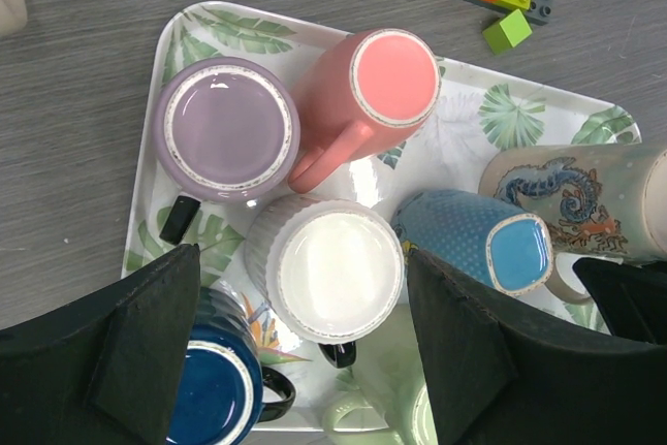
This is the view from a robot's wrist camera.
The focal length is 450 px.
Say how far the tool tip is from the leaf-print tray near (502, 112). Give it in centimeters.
31.6cm

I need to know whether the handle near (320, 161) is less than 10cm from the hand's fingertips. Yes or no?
no

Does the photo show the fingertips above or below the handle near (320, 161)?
below

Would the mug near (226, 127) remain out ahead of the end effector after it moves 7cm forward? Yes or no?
yes

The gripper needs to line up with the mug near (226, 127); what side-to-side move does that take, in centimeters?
left 4.4cm

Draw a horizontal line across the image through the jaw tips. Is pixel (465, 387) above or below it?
below

